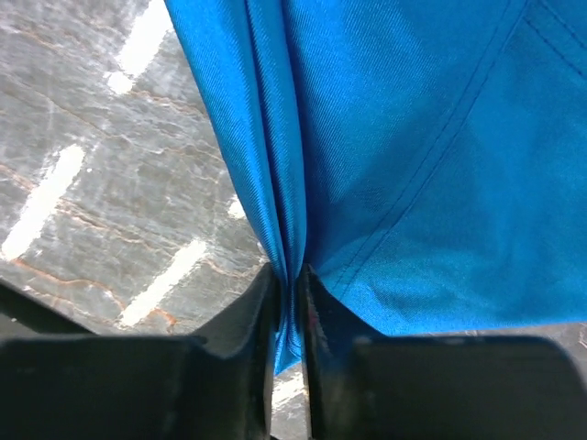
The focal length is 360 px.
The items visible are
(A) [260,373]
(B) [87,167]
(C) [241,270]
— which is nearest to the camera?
(A) [260,373]

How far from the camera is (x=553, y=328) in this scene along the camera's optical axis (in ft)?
0.530

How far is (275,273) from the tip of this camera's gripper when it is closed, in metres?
0.021

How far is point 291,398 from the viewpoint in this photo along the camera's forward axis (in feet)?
0.668

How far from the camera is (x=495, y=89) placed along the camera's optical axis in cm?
11.0

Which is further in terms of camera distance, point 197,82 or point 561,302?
point 561,302

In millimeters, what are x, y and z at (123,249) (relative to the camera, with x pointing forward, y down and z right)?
(155, 13, -73)

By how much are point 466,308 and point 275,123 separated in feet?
0.362

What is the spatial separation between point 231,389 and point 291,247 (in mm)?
79

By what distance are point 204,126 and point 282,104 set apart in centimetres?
3.1

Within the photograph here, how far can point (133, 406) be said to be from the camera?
0.098 ft

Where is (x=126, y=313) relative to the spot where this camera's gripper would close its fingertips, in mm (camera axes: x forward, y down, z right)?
(28, 25, -80)

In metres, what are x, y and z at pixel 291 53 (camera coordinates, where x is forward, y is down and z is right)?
(0.108, -0.051, 0.000)

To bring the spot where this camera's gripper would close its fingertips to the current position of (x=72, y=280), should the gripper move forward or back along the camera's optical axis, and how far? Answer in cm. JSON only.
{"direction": "forward", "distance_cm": 1.8}

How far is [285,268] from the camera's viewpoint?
0.424 feet

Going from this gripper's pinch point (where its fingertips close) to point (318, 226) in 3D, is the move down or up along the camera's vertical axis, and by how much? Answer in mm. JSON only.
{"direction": "up", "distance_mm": 18}

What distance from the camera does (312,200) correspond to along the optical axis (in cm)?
13.1

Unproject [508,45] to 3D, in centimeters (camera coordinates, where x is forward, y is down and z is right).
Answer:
(10.3, -5.1, 6.3)

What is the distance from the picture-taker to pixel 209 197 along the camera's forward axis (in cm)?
13.9

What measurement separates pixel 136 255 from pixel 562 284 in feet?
0.578

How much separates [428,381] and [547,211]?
0.127m

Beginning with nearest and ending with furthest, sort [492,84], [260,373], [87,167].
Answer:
1. [260,373]
2. [492,84]
3. [87,167]

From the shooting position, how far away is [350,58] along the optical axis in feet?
0.353

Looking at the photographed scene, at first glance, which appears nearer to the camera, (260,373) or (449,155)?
(260,373)

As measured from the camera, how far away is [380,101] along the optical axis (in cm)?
11.3

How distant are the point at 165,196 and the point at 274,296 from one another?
0.194ft

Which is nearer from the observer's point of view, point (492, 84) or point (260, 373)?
point (260, 373)
